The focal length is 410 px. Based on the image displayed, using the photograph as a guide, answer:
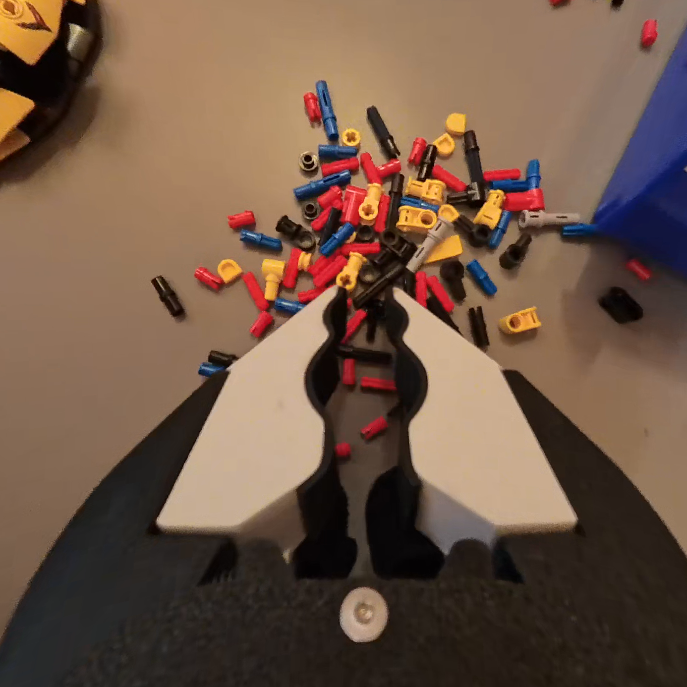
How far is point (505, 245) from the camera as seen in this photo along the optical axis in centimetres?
16.4

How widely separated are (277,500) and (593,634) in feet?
0.152

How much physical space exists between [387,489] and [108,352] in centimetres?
11.9

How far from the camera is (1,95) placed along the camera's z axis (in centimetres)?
15.2

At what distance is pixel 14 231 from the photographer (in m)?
0.166

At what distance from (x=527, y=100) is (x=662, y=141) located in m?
0.067

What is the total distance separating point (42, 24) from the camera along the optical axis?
0.470 feet

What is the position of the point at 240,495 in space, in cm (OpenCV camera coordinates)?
(-1.7, 2.5, 7.0)

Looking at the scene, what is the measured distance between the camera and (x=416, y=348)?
10.2 centimetres

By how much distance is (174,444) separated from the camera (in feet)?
0.263

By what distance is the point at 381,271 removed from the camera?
0.161 m

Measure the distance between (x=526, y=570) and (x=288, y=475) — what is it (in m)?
0.040

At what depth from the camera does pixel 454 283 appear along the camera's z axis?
0.520 feet

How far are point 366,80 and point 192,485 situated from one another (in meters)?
0.172

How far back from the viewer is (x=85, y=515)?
6.9 centimetres

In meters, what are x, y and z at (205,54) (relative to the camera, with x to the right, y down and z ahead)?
(-0.057, -0.121, 0.171)

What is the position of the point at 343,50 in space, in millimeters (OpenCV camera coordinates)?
(1, -126, 172)

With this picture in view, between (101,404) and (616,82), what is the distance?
9.97 inches
